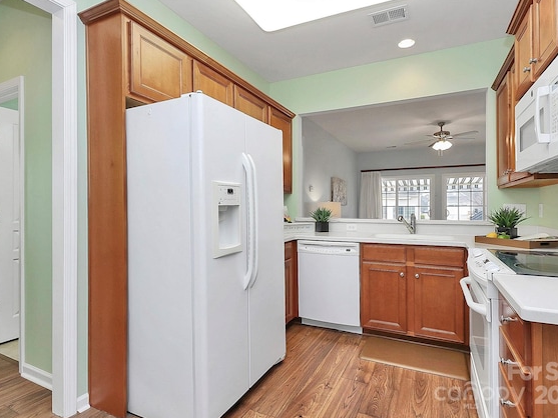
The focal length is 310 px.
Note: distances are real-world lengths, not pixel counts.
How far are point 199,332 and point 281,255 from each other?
0.87 m

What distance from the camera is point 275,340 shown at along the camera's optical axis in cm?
220

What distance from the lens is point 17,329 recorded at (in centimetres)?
282

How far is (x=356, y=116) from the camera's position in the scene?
15.6 ft

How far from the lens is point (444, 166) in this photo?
668 centimetres

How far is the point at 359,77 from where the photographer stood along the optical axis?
3282mm

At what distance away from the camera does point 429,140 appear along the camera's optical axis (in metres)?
6.26

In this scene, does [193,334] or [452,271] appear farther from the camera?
[452,271]

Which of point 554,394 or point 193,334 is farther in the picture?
point 193,334

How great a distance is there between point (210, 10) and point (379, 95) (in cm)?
178

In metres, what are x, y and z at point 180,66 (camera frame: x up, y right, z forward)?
(0.94, -0.64, 2.06)

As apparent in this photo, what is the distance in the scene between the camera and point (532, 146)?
146 centimetres

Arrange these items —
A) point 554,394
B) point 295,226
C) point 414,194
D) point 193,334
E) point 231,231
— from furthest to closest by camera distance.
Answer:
point 414,194 > point 295,226 > point 231,231 > point 193,334 > point 554,394

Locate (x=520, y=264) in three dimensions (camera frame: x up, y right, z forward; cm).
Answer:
(-26, 114, 143)

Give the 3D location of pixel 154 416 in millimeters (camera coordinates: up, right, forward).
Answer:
(-1097, -653, 1674)

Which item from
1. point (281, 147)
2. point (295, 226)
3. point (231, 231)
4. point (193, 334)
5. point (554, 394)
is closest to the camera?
point (554, 394)

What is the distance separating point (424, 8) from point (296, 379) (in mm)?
2856

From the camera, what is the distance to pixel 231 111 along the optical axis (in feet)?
5.81

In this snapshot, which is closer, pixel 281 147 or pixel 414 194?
pixel 281 147

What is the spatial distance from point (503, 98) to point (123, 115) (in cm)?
270

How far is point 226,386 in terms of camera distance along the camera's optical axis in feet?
5.57

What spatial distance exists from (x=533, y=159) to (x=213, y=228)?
1594 millimetres

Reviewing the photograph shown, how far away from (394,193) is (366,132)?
2159mm
